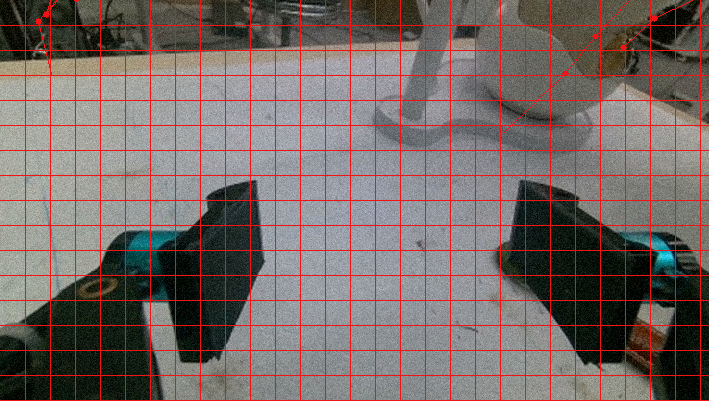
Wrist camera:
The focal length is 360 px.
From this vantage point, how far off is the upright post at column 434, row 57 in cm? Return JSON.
{"result_cm": 26.9}
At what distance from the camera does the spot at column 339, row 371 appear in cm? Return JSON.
{"result_cm": 14.8}
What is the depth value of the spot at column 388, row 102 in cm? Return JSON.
{"result_cm": 31.3}
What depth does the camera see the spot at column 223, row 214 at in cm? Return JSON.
{"result_cm": 8.3}
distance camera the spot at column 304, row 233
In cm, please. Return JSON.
{"result_cm": 20.0}
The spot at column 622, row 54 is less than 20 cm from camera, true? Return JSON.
{"result": false}
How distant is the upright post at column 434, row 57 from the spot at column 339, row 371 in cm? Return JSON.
{"result_cm": 22.4}
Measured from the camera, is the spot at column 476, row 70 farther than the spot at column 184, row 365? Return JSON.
{"result": true}
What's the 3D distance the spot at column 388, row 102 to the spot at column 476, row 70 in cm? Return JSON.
{"result_cm": 16.4}
